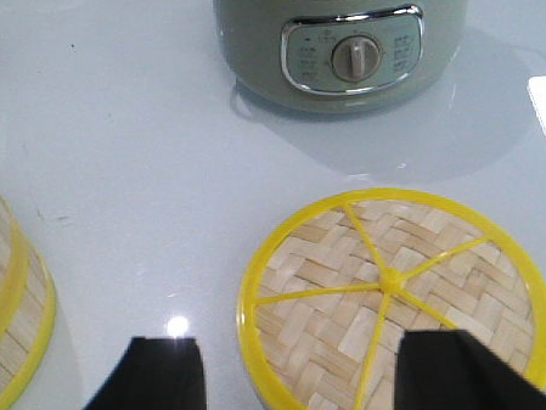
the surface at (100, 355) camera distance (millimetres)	442
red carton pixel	not in this picture
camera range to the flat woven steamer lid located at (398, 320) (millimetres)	396
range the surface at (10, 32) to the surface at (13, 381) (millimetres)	478
